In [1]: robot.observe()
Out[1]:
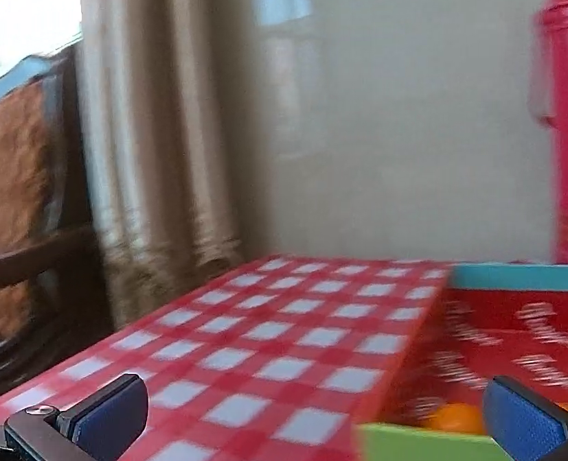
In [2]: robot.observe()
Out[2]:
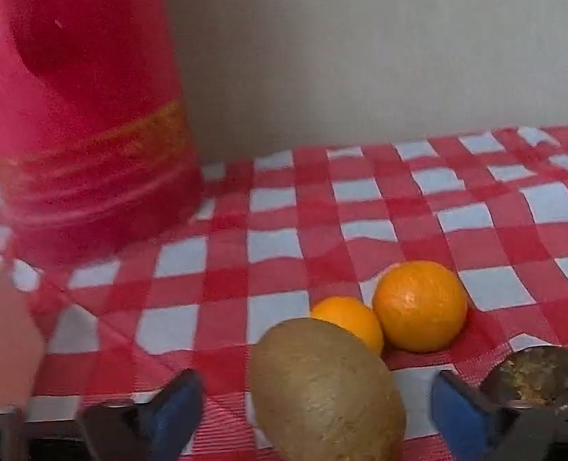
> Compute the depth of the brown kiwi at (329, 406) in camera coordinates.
14 centimetres
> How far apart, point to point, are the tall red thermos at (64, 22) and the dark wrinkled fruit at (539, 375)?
28 centimetres
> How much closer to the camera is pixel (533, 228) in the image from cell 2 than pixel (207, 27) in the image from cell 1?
45 centimetres
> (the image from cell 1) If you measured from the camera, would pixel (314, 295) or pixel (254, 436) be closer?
Pixel (254, 436)
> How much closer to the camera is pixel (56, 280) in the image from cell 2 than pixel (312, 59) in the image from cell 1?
40 centimetres
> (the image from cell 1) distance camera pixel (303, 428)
30 centimetres
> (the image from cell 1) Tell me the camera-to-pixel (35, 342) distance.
75 centimetres
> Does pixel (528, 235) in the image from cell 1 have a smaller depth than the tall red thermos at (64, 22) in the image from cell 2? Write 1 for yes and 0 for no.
0
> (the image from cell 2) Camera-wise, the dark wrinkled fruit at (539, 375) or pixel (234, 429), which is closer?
The dark wrinkled fruit at (539, 375)
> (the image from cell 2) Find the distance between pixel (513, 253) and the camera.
26 centimetres
